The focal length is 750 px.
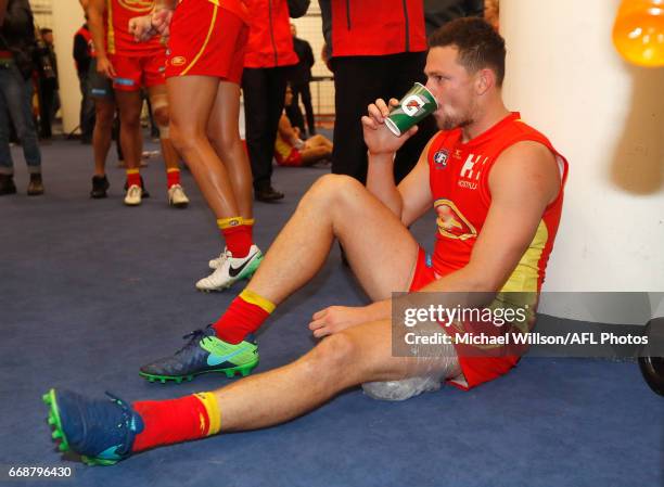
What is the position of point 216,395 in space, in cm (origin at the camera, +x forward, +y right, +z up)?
(156, -24, -32)

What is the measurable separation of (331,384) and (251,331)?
1.37ft

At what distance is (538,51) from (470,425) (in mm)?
1157

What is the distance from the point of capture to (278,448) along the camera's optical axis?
160cm

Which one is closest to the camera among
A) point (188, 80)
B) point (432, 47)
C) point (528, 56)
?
point (432, 47)

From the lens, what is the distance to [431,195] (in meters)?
2.21

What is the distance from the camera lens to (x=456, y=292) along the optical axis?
66.3 inches

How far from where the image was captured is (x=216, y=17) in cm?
273

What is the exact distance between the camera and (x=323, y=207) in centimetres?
195

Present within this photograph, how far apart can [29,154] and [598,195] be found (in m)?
4.41

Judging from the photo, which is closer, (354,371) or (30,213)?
(354,371)

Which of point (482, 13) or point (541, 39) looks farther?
point (482, 13)

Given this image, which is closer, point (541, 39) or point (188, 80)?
point (541, 39)

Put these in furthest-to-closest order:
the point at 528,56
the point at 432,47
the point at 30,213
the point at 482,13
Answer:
the point at 30,213
the point at 482,13
the point at 528,56
the point at 432,47

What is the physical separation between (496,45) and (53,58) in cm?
1040

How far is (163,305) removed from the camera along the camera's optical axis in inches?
105

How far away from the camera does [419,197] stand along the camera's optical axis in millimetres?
2195

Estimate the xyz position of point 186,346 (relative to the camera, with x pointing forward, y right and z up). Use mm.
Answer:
(1947, -381, -269)

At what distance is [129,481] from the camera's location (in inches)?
58.4

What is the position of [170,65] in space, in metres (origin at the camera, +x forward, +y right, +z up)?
(2.71, -0.59, 0.65)

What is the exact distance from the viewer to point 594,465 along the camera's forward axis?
1.51 meters

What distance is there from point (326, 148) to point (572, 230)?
16.1 ft

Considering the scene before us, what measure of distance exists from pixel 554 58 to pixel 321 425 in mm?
1253
